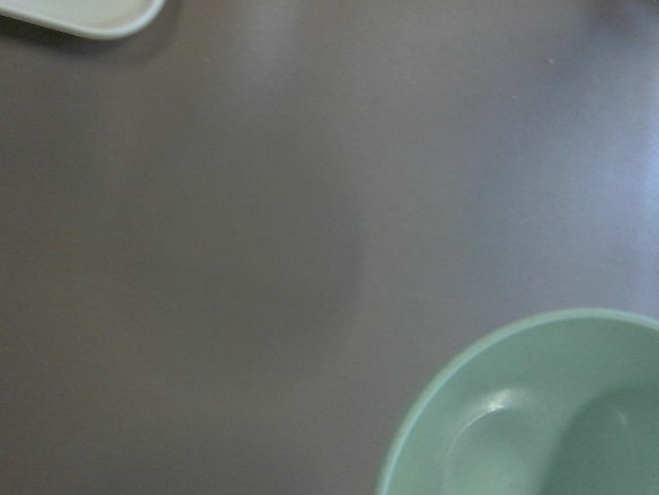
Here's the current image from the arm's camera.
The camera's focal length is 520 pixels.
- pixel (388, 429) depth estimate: 31.1 cm
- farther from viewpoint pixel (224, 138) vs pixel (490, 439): pixel (224, 138)
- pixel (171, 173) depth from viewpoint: 28.3 cm
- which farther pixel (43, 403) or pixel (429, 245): pixel (429, 245)
